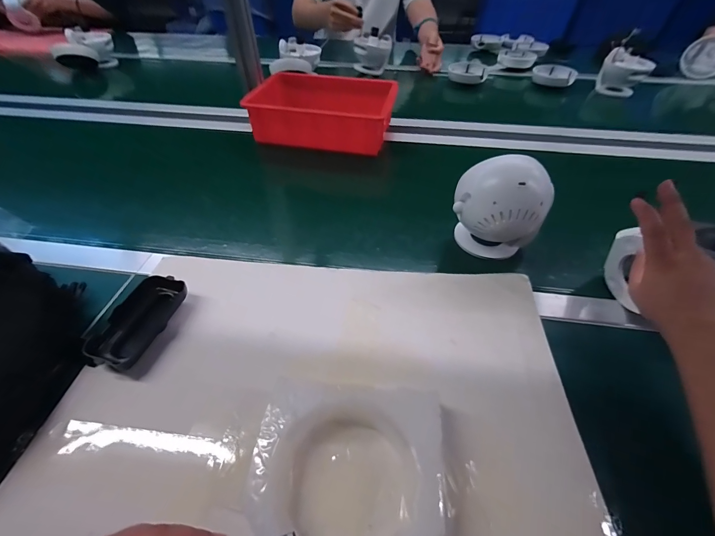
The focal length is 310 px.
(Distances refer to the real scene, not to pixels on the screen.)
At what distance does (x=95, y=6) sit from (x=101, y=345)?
1.671 metres

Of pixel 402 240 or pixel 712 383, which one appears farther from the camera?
pixel 402 240

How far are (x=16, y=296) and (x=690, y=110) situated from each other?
1705 millimetres

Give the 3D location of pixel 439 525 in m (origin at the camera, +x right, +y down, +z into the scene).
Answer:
(0.057, 0.181, 0.221)

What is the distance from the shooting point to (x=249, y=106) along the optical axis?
2.039ft

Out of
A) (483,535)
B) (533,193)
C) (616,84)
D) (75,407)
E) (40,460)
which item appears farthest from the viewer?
(616,84)

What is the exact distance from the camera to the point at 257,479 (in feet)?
0.771

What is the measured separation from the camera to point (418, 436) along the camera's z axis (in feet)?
0.859

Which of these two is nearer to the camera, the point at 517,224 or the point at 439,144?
the point at 517,224

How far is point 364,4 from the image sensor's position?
47.46 inches

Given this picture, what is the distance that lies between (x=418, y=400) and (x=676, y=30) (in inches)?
74.41

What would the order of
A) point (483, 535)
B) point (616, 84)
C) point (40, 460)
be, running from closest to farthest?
point (483, 535)
point (40, 460)
point (616, 84)

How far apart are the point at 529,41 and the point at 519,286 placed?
1.189 m

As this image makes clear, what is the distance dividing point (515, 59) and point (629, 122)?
509 mm

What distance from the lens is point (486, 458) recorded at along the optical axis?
0.910 feet

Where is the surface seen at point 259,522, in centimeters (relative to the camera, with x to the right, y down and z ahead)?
(-6.8, 17.6, 21.8)

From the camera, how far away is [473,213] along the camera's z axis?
1.323ft

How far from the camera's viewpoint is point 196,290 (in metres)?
0.391

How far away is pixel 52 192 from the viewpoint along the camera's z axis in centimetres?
69.3

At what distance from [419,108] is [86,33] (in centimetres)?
109.1

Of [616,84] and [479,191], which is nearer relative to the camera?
[479,191]

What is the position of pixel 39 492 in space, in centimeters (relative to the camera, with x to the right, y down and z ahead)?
(-26.7, 18.8, 26.4)

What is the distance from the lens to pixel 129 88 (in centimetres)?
120.6
